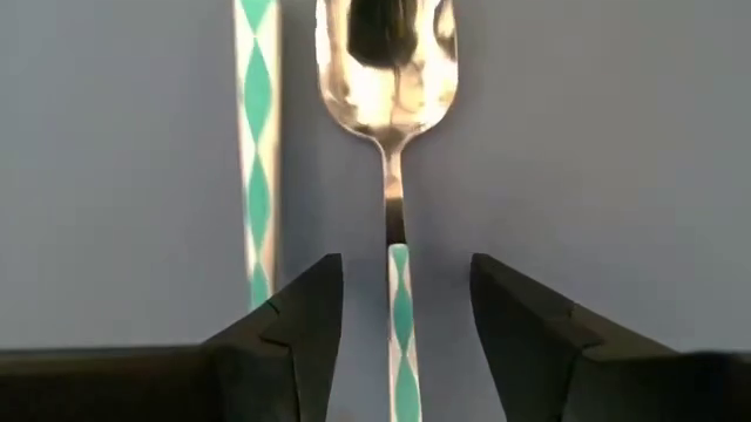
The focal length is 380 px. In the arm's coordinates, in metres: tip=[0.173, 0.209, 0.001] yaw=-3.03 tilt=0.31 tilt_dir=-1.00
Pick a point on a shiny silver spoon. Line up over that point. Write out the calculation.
Shiny silver spoon: at (387, 59)
Where the gripper would land: (410, 272)
Offset right in the picture ~ -0.006 m
Offset up in the picture ~ 0.059 m
Picture right, in the arm's axes = (cos(yaw), sin(yaw)) = (cos(-3.03), sin(-3.03)) = (-0.994, -0.111)
Picture up, in the arm's axes = (-sin(yaw), cos(yaw)) = (0.111, -0.994)
Move = offset right * picture right + offset up * picture up = -0.006 * (-0.994, -0.111) + 0.059 * (0.111, -0.994) = (0.013, -0.058) m
Goal = tip + move = (0.173, 0.209) + (0.013, -0.058) = (0.186, 0.151) m
Length of the move = sqrt(0.013**2 + (-0.058)**2) = 0.059 m
Lined up before the move (within 0.02 m)? 0.059 >= 0.02, so no
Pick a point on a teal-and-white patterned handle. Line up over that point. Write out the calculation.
Teal-and-white patterned handle: at (400, 306)
Where the gripper would land: (410, 272)
Offset right in the picture ~ -0.002 m
Offset up in the picture ~ -0.011 m
Picture right, in the arm's axes = (cos(yaw), sin(yaw)) = (cos(-3.03), sin(-3.03)) = (-0.994, -0.111)
Picture up, in the arm's axes = (-sin(yaw), cos(yaw)) = (0.111, -0.994)
Move = offset right * picture right + offset up * picture up = -0.002 * (-0.994, -0.111) + (-0.011) * (0.111, -0.994) = (0.001, 0.011) m
Goal = tip + move = (0.173, 0.209) + (0.001, 0.011) = (0.174, 0.220) m
Length of the move = sqrt(0.001**2 + 0.011**2) = 0.011 m
Lined up before the move (within 0.02 m)? 0.011 < 0.02, so yes
